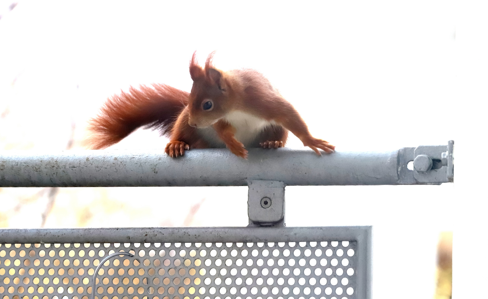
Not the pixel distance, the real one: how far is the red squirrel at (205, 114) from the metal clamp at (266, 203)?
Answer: About 22 cm.
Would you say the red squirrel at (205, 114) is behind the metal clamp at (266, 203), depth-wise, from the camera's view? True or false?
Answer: True.
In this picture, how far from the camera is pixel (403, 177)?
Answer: About 66 cm.
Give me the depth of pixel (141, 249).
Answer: About 70 cm.
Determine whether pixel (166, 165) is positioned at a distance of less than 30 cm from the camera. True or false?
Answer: False.
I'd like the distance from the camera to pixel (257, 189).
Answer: About 70 cm.
